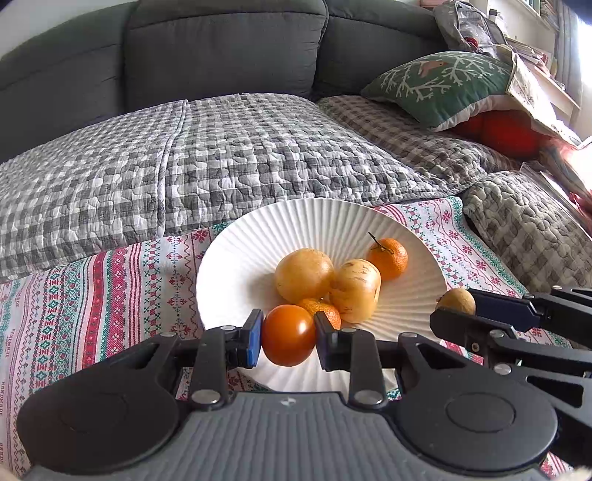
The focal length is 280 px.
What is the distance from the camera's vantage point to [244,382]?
0.190 m

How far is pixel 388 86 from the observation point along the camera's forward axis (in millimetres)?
527

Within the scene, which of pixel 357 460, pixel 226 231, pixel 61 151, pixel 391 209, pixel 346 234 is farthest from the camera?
pixel 61 151

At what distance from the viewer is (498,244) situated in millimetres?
306

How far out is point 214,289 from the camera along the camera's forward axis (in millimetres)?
217

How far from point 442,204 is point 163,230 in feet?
1.166

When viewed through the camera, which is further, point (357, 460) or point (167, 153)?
point (167, 153)

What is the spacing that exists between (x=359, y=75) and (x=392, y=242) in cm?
71.3

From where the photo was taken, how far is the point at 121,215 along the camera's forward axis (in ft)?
0.913

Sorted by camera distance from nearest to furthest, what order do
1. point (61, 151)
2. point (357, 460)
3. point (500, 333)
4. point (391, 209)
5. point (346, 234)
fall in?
point (357, 460), point (500, 333), point (346, 234), point (391, 209), point (61, 151)

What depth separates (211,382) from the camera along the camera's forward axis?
0.068m

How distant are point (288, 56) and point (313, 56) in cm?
8.4

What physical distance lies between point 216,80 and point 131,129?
28.8 cm

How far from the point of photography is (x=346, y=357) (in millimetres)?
100

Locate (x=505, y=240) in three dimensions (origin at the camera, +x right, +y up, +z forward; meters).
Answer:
(0.307, 0.018, 0.298)

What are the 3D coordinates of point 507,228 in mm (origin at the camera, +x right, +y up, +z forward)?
(310, 35, 297)

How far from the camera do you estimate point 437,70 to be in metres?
0.409

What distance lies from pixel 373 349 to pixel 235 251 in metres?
0.186

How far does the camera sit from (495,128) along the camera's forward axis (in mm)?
415

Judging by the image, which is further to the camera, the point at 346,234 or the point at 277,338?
the point at 346,234

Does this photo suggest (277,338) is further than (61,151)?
No

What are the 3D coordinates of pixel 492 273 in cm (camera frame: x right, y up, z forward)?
(25.5, -2.6, 27.4)

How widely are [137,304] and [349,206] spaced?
24.3 centimetres
